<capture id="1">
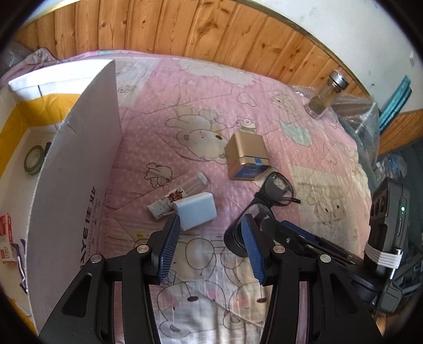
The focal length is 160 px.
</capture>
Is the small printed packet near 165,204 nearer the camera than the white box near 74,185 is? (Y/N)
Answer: N
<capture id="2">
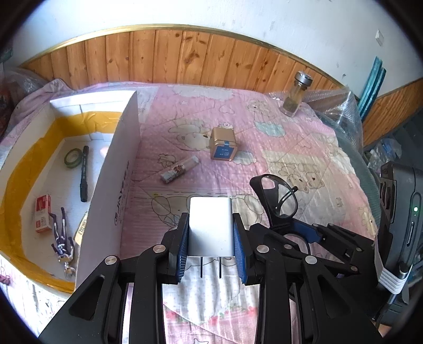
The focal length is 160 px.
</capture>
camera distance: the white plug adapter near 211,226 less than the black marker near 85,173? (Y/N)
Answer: Y
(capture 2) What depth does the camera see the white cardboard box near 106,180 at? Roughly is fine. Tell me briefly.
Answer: I'd estimate 150 mm.
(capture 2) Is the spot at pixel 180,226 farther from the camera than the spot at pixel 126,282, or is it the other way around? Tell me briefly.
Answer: Looks like the spot at pixel 180,226.
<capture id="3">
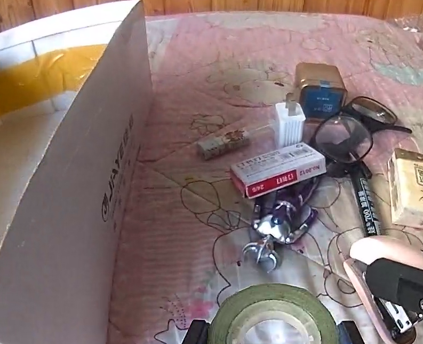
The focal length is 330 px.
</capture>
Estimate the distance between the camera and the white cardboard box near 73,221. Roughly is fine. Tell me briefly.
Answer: I'd say 156 mm.
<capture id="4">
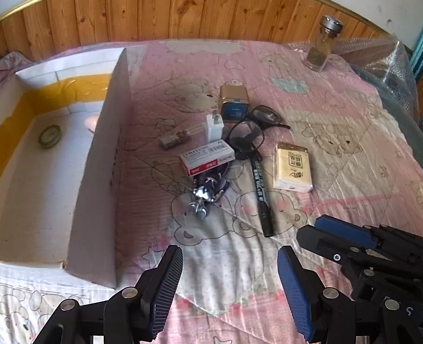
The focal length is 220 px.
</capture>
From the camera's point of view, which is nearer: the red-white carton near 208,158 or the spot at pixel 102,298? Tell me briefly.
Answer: It looks like the spot at pixel 102,298 is nearer.
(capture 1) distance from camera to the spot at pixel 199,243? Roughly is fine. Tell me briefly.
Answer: Roughly 175 mm.
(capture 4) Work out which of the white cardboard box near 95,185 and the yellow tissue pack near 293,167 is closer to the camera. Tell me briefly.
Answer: That's the white cardboard box.
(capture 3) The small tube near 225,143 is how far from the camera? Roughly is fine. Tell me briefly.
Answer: Somewhere near 297 mm.
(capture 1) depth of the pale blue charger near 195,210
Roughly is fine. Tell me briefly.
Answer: Close to 170 mm.
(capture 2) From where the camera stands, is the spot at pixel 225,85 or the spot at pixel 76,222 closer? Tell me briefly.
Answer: The spot at pixel 76,222.
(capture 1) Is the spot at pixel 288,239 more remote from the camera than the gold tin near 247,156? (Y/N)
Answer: N
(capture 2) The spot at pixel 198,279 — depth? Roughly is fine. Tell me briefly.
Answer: Close to 197 mm.
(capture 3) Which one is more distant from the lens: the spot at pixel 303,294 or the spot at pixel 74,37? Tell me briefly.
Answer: The spot at pixel 74,37.
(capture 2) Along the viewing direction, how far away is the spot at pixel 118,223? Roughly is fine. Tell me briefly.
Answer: The spot at pixel 118,223 sits about 193 mm away.
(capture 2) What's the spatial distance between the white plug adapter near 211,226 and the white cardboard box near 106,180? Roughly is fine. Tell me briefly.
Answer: About 125 mm, straight-line.
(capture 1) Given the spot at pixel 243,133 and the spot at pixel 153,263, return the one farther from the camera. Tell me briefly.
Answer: The more distant is the spot at pixel 243,133.
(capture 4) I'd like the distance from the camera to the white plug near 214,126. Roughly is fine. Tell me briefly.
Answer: Approximately 310 mm.
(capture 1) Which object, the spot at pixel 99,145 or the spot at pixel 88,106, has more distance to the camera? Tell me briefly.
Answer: My answer is the spot at pixel 99,145.
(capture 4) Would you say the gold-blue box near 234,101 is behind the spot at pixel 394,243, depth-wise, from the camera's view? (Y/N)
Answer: Y
